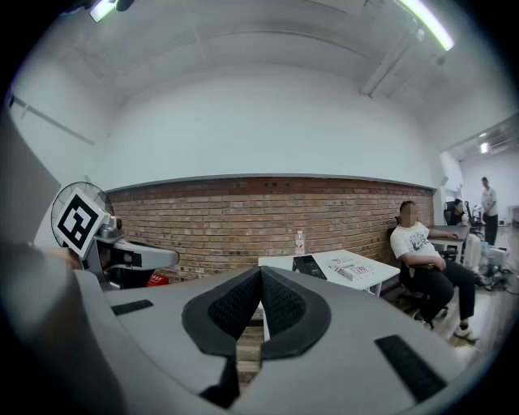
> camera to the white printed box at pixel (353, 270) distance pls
52.3cm
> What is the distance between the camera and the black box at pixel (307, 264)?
61.5cm
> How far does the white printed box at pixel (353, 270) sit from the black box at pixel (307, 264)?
25.5cm
